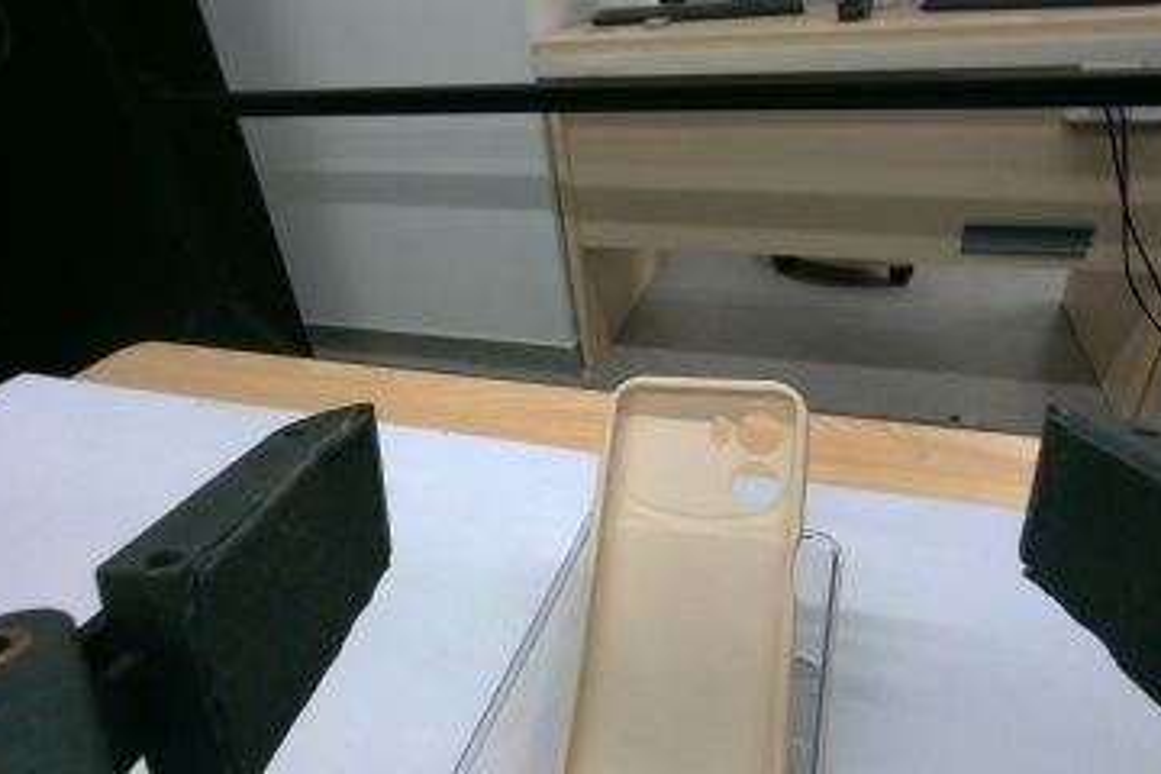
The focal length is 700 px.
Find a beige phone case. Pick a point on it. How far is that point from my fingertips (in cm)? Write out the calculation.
Where the fingertips would meet: at (695, 427), depth ≈ 11.2 cm
Beige phone case: at (685, 633), depth ≈ 25.7 cm
Forward = object depth − fingertip depth = 25.7 − 11.2 = 14.5 cm
Right of the fingertips ≈ 0.8 cm
Down from the fingertips ≈ 8.4 cm
Total distance = √(forward² + right² + down²) = √(14.5² + 0.8² + 8.4²) = 16.8 cm
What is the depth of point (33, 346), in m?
1.38
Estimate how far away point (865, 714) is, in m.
0.28
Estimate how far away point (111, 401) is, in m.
0.53
